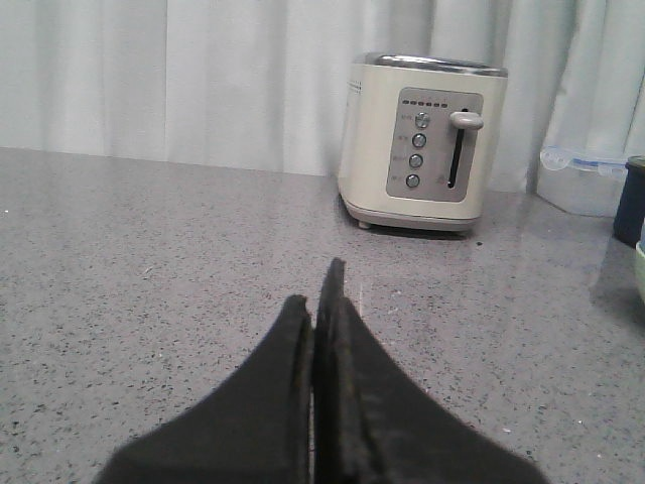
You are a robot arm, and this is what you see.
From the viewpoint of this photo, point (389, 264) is 44.8 cm away.
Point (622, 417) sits 27.0 cm from the camera.
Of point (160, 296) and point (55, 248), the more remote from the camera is point (55, 248).
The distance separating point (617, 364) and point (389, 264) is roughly 18.8 cm.
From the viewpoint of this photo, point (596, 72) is 74.5 cm away.
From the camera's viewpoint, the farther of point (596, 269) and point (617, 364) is point (596, 269).
